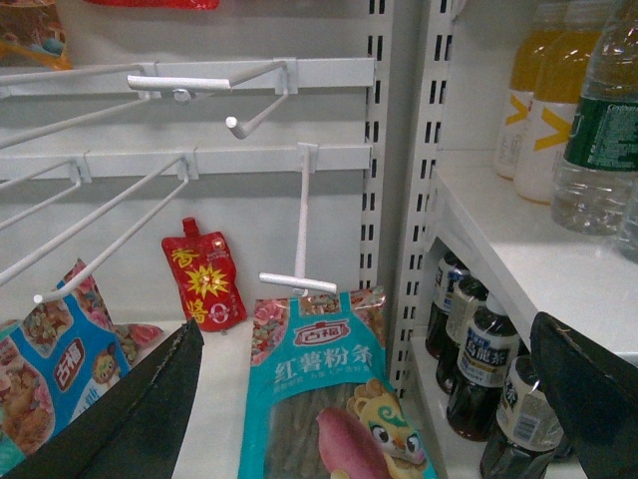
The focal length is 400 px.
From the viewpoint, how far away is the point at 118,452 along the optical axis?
2.59 inches

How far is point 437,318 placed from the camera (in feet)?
1.974

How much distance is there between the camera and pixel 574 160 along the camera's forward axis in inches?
13.63

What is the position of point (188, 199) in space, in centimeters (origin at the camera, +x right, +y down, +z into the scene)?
(-18.2, -6.7, 53.0)

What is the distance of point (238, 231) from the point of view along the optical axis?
0.562 meters

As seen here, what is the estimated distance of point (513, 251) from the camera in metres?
0.340

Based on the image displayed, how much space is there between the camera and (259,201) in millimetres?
541

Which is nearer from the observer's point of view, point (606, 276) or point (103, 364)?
point (606, 276)

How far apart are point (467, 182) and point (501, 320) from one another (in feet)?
0.551

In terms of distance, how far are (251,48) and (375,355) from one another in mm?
390

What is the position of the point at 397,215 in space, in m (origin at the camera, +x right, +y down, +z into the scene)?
(0.104, -0.051, 0.599)

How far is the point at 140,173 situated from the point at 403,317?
0.449 meters

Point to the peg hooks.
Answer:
(199,86)

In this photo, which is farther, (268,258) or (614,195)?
(268,258)

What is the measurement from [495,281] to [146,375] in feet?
1.050

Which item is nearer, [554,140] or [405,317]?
[554,140]

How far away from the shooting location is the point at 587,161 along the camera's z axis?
33.5 cm

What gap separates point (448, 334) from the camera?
21.84 inches
